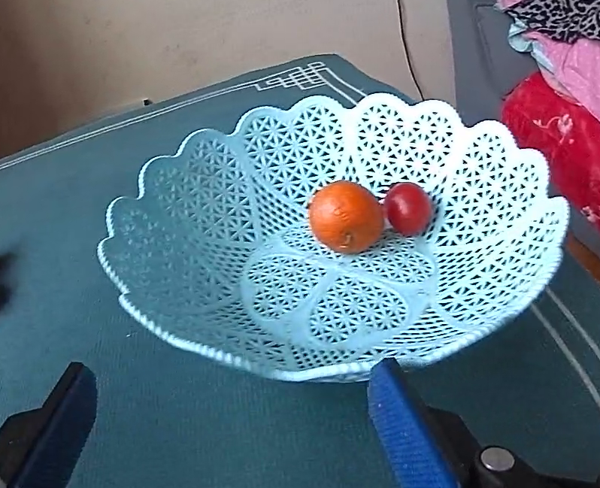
Tell me how far into the scene the blue basket at pixel (x=161, y=208) sits, measured from the camera. [m] Answer in JSON. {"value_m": 0.25}
Tell me how far into the scene the surface at (x=25, y=37) sits, measured from the camera. [m] Answer in JSON. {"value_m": 1.16}
Tell me how far into the scene the surface at (x=21, y=34) sits, measured from the camera. [m] Answer in JSON. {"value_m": 1.14}
Tell me how far into the scene the surface at (x=222, y=189) sits, measured from the camera. [m] Answer in JSON. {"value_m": 0.28}
Tell me how far into the scene the surface at (x=525, y=221) sits, measured from the camera. [m] Answer in JSON. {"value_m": 0.20}
Tell me how far into the scene the surface at (x=224, y=346) sits, measured from the camera. [m] Answer in JSON. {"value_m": 0.16}
Could you check if the surface at (x=77, y=415) is closer to the camera than 0.05 m? Answer in JSON. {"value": false}
